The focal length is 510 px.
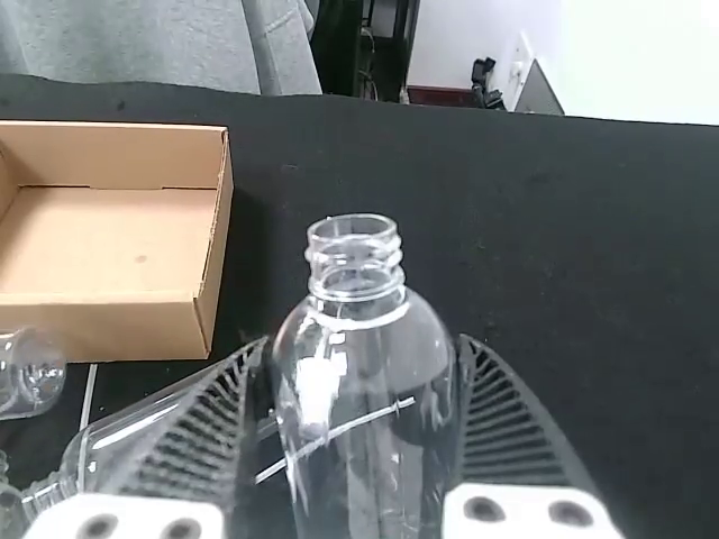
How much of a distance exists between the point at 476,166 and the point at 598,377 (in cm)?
18.2

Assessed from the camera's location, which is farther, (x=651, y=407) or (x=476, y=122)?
(x=476, y=122)

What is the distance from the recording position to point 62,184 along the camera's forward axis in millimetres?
357

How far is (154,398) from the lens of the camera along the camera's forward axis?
25.6 cm

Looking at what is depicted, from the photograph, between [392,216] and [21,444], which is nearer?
[21,444]

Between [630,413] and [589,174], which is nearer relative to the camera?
[630,413]

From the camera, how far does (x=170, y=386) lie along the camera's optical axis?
0.26 metres

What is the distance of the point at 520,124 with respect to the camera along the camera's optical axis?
0.43 m

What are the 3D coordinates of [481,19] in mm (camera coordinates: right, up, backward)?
(376, 717, -1508)

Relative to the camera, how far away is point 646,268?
328 mm

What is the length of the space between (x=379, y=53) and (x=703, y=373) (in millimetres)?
1226

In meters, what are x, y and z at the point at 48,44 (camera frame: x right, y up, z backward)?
(-0.289, 0.207, -0.483)

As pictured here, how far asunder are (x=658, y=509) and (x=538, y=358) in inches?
3.39

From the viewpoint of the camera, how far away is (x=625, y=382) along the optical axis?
27.4cm

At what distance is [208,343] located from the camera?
27.1 centimetres

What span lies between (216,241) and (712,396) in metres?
0.28

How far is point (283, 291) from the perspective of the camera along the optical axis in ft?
1.00

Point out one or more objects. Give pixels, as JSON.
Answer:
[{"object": "upright clear plastic bottle", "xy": [353, 281]}]
